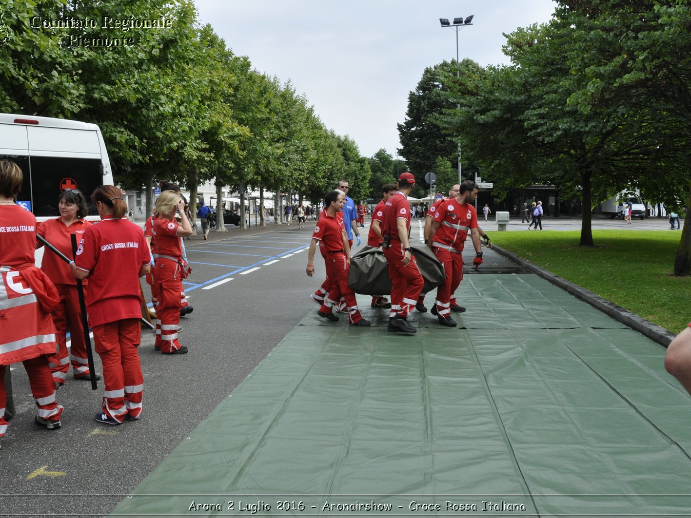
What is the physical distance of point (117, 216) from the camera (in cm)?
449

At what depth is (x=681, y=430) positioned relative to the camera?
398 centimetres

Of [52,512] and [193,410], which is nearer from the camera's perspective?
[52,512]

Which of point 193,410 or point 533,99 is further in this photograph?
point 533,99

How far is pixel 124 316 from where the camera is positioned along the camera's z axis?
435 cm

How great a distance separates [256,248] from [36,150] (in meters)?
13.8

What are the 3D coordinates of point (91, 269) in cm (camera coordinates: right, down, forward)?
(-186, 8, 435)

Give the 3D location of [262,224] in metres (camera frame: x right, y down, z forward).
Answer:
(-6.48, -2.65, 45.86)

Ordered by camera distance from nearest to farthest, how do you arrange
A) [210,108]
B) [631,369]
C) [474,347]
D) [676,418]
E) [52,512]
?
1. [52,512]
2. [676,418]
3. [631,369]
4. [474,347]
5. [210,108]

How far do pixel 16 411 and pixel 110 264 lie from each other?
4.83ft

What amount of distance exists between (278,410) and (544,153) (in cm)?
1619

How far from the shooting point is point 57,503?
3145 millimetres

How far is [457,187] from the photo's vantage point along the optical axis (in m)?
8.64

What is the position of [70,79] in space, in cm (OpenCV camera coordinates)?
(-640, -419, 1381)

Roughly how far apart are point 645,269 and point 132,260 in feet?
37.8

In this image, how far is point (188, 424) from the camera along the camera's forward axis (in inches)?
170

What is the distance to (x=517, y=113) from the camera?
55.3ft

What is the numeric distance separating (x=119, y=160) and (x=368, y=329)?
15.6 metres

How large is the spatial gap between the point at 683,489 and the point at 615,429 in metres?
0.89

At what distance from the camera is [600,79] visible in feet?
36.7

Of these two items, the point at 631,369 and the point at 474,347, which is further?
the point at 474,347

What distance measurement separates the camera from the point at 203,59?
66.6 feet

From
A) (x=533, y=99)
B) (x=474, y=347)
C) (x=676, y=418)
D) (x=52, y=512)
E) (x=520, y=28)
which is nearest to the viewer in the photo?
(x=52, y=512)
